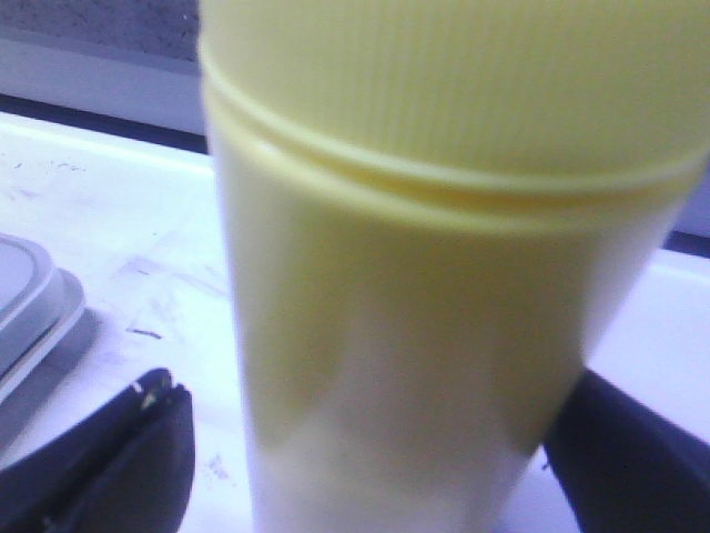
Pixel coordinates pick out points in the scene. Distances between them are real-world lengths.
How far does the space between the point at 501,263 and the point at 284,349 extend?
0.127 feet

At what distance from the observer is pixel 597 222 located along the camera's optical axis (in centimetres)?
8.0

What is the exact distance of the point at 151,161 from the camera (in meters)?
0.313

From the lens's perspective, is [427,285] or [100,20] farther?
[100,20]

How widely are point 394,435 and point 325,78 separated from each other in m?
0.058

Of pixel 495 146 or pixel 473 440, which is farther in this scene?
pixel 473 440

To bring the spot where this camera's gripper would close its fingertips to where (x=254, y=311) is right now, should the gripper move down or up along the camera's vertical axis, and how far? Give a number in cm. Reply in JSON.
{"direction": "up", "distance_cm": 2.2}

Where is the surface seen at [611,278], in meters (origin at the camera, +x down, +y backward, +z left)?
(0.004, -0.089, -0.042)

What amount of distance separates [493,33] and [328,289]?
4.0 cm

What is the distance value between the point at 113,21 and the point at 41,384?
0.606 ft

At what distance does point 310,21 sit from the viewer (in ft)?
0.236

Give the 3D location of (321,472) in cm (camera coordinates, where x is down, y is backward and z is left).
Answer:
(4.2, -10.5, 0.6)

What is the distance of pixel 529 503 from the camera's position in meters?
0.178

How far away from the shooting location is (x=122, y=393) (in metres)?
0.099

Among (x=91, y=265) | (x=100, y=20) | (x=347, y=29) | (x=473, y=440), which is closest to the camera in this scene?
(x=347, y=29)

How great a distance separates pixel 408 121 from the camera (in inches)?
2.87

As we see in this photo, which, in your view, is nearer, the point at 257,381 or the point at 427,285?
the point at 427,285

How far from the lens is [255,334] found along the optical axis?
9.7 centimetres

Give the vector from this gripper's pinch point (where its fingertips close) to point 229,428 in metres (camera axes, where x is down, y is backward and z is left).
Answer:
(0.028, -0.072, 0.045)

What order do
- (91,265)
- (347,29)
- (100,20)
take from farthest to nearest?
(100,20), (91,265), (347,29)

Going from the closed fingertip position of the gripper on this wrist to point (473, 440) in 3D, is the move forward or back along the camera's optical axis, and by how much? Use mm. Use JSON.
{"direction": "back", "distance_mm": 23}

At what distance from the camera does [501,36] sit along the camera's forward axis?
0.066 metres

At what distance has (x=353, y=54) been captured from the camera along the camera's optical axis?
7.1 cm

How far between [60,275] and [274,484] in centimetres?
12.2

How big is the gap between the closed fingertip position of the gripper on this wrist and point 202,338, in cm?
11.9

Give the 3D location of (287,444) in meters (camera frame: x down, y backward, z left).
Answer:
(0.037, -0.106, 0.012)

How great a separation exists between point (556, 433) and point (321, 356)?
53mm
